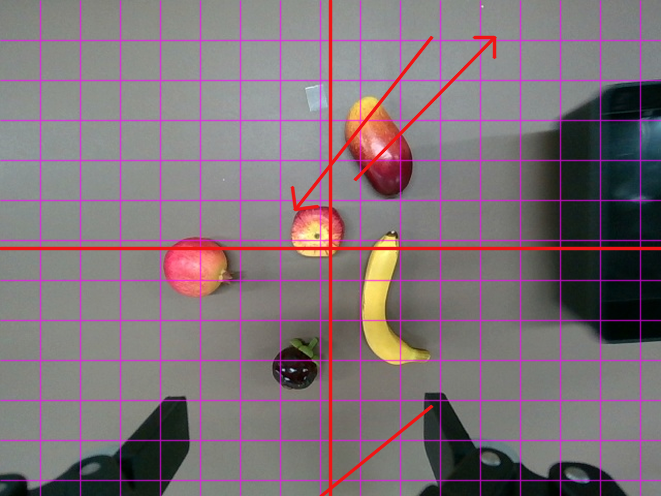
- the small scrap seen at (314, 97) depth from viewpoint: 51.2 cm.
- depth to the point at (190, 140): 52.8 cm.
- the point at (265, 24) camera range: 49.8 cm.
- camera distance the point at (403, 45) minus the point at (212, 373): -9.8 cm.
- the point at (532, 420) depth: 58.8 cm.
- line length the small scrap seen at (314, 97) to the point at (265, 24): 10.7 cm.
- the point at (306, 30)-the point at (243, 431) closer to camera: The point at (306, 30).
